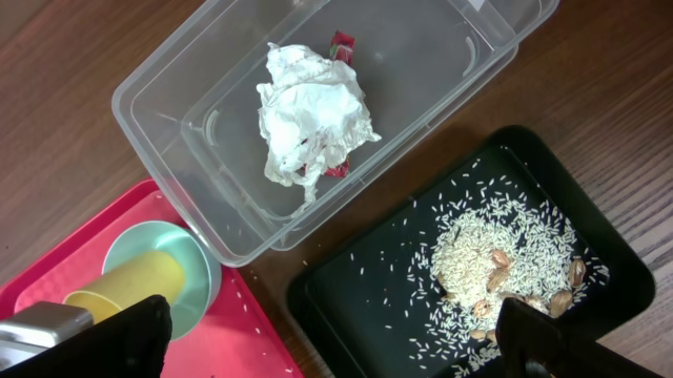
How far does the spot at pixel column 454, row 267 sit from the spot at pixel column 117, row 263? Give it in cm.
33.8
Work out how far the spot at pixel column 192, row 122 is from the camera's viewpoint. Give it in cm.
37.2
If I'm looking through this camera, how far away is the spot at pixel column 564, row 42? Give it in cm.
32.7
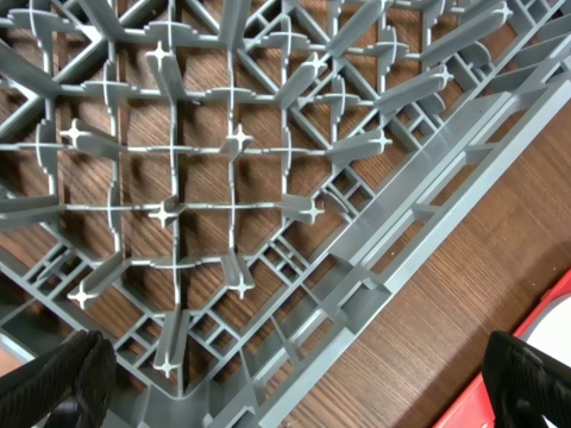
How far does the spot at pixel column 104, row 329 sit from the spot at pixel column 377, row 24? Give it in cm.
29.5
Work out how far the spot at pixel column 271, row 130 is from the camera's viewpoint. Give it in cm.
28.4
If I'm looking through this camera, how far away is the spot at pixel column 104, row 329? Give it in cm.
26.6
